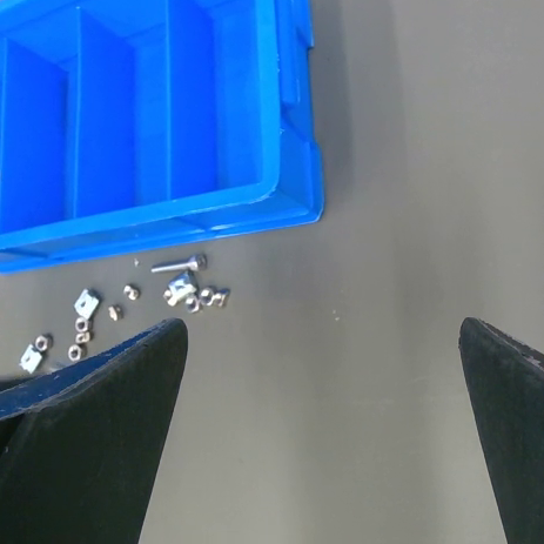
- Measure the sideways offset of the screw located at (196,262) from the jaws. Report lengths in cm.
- Best guess: 10cm to the left.
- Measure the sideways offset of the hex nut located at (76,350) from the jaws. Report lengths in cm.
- Best guess: 22cm to the left.
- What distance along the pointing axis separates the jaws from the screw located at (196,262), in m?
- Estimated 0.15m.
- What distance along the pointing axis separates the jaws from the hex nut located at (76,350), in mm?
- Around 117mm to go.
